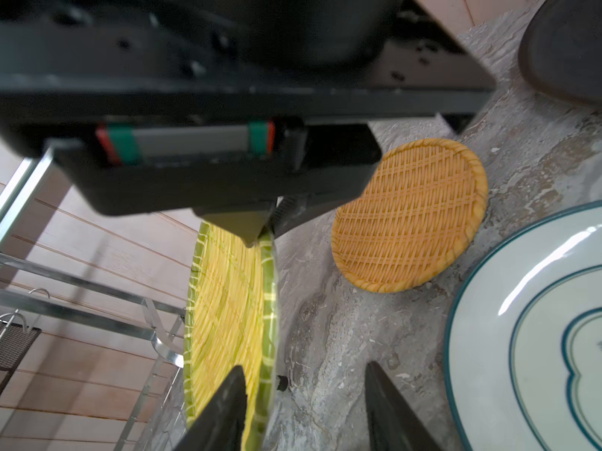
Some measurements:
### Compute the depth difference, pixel (157, 383) minus pixel (204, 291). I need it in inches. Just the number.
14.7

### Find the depth of pixel (42, 168). I need it in inches. Just the number.
17.0

### Next: pixel (270, 269) or pixel (127, 424), which is closer to the camera?
pixel (270, 269)

